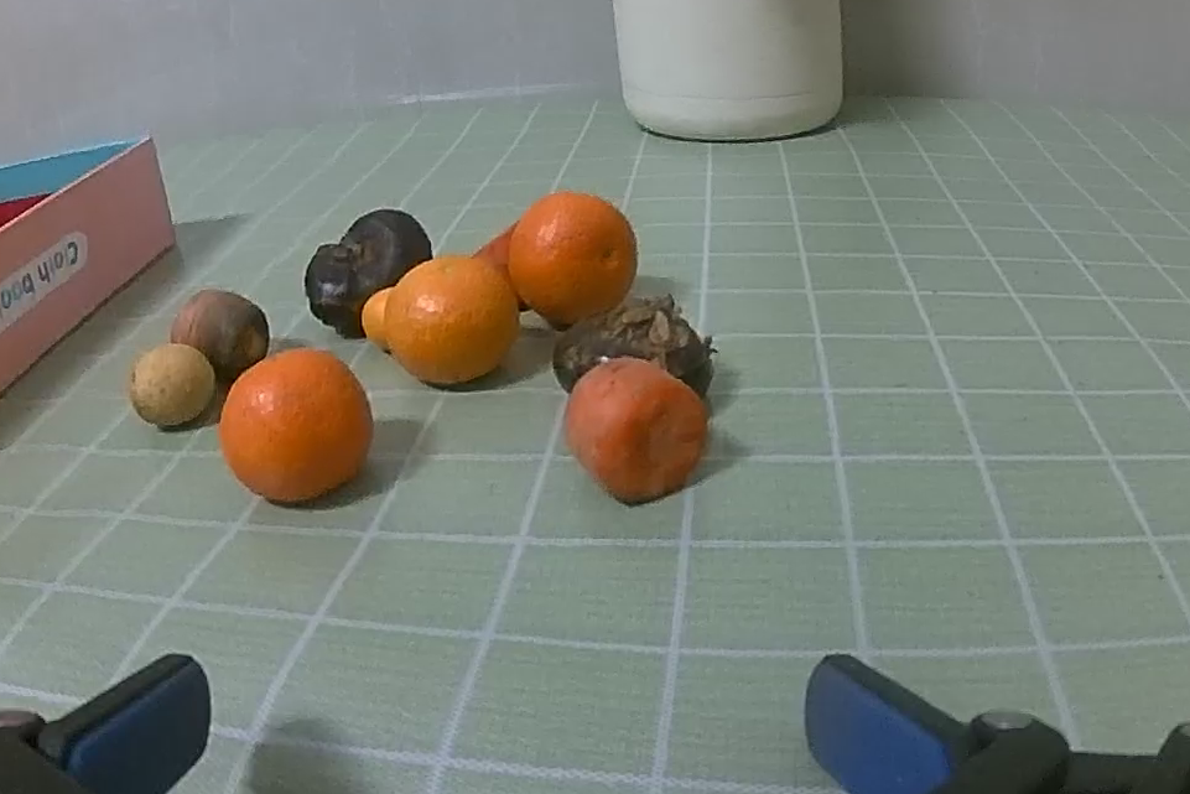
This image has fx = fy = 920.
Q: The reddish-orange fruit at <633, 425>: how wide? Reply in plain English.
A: I'd estimate 3.5cm.
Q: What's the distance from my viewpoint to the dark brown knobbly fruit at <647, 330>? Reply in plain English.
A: The camera is 24.3cm from the dark brown knobbly fruit at <647, 330>.
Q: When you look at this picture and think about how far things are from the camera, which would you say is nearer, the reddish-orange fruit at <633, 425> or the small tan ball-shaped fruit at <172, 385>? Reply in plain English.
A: That's the reddish-orange fruit.
